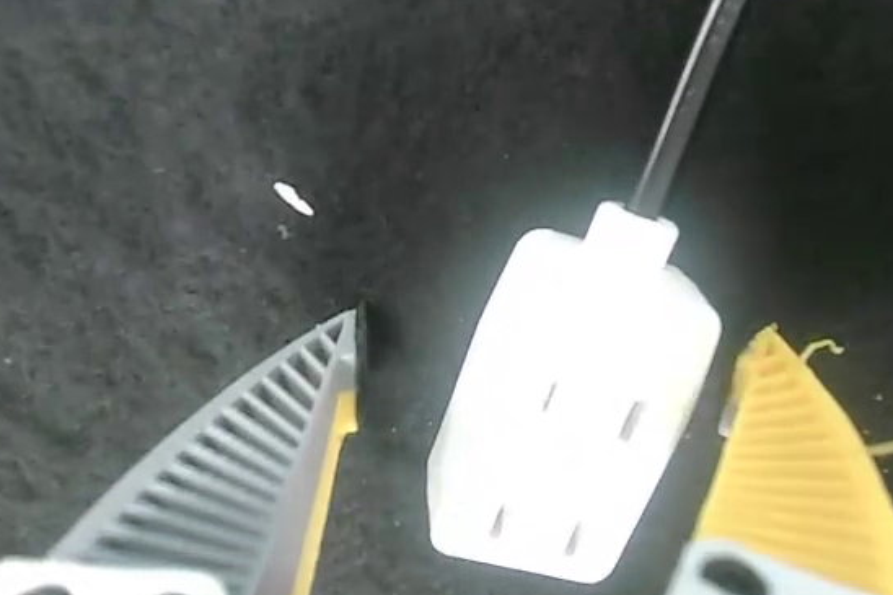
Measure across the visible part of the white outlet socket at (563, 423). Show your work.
Physical span: about 5.3 cm
Edge pixels: (510, 568), (641, 217)
Span in the image = sqrt((641 - 510)^2 + (568 - 217)^2) = 375 px
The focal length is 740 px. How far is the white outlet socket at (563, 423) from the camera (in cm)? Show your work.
Depth = focal length * physical span / span in the image = 740 * 5.3 / 375 = 10.5 cm
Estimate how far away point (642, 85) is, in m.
0.100
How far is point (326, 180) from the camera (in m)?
0.105
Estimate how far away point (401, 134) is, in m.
0.103
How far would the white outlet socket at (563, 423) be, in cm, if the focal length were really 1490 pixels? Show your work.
Depth = focal length * physical span / span in the image = 1490 * 5.3 / 375 = 21.1 cm
